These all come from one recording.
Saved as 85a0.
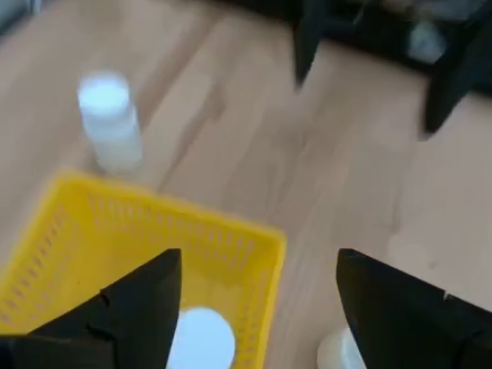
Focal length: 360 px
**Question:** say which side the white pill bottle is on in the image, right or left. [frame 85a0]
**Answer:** left

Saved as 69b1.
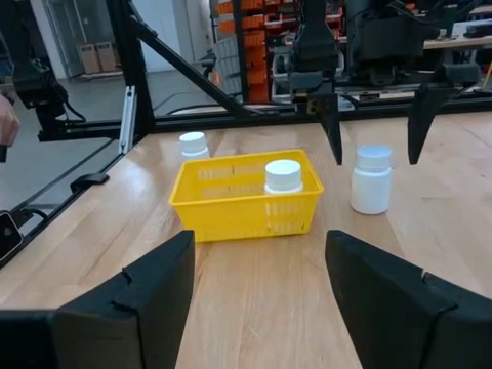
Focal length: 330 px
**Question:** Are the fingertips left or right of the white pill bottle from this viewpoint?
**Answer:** left

